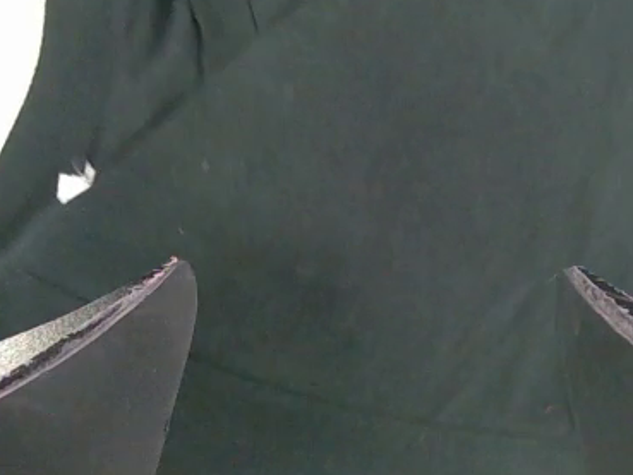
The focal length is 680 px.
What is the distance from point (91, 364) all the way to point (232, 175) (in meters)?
0.132

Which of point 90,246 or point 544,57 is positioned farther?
point 544,57

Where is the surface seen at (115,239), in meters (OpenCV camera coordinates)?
(-0.063, 0.000, 0.225)

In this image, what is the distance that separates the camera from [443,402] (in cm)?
26.6

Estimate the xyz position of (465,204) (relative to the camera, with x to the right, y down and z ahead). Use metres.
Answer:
(0.058, -0.013, 0.257)

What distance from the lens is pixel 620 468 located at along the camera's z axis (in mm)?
103

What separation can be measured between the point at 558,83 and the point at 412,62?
2.53 inches

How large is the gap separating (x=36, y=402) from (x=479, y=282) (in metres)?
0.198

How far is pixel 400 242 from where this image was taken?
252mm

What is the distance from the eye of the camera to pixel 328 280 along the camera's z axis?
247mm

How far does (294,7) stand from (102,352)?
0.157 m

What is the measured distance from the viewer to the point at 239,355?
0.242 metres

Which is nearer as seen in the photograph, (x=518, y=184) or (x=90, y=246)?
(x=90, y=246)

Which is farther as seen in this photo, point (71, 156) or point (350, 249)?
point (350, 249)

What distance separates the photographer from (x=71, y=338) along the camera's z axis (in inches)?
4.14

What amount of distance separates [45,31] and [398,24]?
0.117 meters

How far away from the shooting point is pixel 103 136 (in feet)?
0.726

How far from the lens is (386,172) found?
247mm

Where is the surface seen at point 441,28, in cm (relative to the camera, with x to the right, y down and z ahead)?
(4.7, -7.8, 24.5)

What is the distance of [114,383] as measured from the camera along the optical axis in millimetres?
114

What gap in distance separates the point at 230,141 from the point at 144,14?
48 millimetres
